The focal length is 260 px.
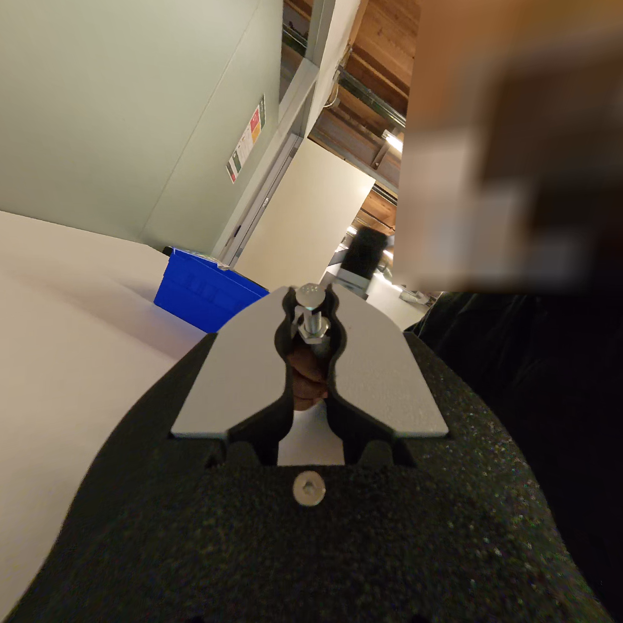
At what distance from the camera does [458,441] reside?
0.205 ft

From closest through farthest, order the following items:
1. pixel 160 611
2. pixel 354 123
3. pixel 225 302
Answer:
pixel 160 611
pixel 225 302
pixel 354 123

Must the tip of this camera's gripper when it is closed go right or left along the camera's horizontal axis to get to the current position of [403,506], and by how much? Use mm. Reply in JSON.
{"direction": "right", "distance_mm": 17}

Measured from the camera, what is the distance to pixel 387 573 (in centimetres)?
4.0

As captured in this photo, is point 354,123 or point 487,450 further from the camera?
point 354,123

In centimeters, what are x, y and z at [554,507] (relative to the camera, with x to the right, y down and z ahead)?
(18.0, 14.5, 19.4)

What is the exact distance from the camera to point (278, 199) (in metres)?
2.905

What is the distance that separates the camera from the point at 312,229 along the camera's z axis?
2.963 m

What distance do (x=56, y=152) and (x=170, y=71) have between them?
1.277ft

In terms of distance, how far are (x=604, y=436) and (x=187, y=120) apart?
118.0 cm

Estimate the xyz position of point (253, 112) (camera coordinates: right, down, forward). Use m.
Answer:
(-0.305, -1.055, 1.385)

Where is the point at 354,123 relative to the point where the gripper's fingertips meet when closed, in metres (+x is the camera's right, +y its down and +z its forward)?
(0.547, -2.364, 3.156)

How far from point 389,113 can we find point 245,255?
83.12 inches

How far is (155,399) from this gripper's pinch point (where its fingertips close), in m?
0.091

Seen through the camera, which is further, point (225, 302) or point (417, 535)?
point (225, 302)

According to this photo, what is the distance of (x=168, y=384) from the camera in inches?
2.96

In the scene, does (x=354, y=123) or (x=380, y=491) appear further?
(x=354, y=123)

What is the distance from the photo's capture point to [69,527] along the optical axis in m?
0.048

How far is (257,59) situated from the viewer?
111.5 centimetres

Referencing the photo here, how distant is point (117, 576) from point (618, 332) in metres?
0.321

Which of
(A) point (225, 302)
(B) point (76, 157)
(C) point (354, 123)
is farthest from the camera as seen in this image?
(C) point (354, 123)

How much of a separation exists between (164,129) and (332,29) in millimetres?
1693

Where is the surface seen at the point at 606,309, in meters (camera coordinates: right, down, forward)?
(0.248, -0.002, 0.220)

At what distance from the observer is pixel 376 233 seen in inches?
10.31

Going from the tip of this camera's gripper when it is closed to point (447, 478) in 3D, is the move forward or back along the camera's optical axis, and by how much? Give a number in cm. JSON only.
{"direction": "back", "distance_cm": 8.9}

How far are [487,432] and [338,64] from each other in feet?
11.436

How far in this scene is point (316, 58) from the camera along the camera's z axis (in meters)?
1.899
